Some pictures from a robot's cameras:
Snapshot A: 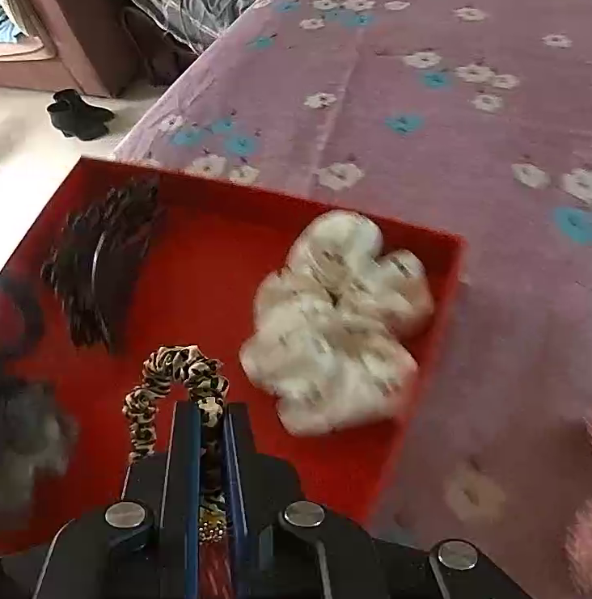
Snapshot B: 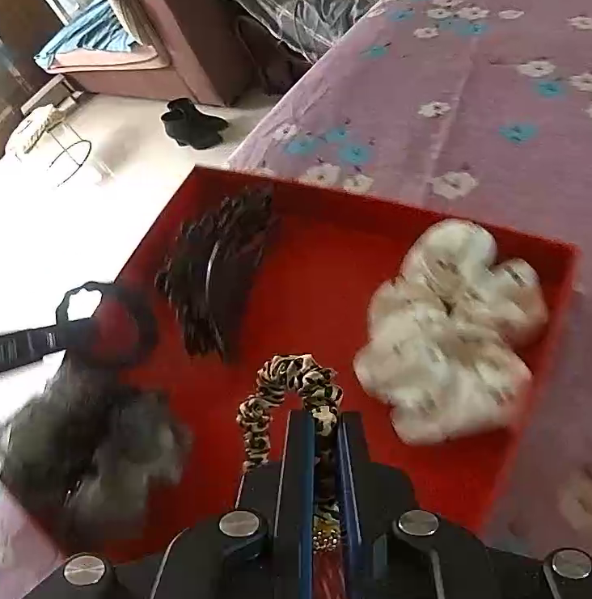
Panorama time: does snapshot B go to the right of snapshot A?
no
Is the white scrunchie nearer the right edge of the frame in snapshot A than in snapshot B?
no
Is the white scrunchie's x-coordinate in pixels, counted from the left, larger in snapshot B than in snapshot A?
yes
